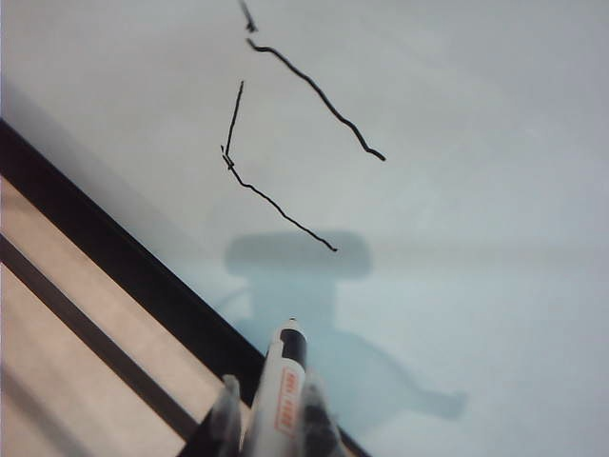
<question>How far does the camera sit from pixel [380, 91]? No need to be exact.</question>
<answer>Depth: 0.43 m.</answer>
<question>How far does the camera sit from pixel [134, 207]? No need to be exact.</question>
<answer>Depth: 0.36 m.</answer>
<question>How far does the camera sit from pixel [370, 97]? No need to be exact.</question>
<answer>Depth: 0.43 m.</answer>
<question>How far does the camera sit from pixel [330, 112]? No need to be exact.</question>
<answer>Depth: 0.43 m.</answer>
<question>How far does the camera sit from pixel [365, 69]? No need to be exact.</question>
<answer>Depth: 0.43 m.</answer>
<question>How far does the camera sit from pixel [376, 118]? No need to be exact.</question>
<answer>Depth: 0.42 m.</answer>
